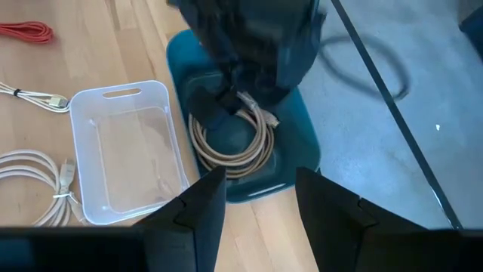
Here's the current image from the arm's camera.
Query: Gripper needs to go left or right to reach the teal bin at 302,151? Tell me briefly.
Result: Right, as far as I can tell.
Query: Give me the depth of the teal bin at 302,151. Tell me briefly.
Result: It's 403 mm away.
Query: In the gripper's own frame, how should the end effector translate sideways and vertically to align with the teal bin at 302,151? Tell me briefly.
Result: Move 90 mm right and 110 mm down.
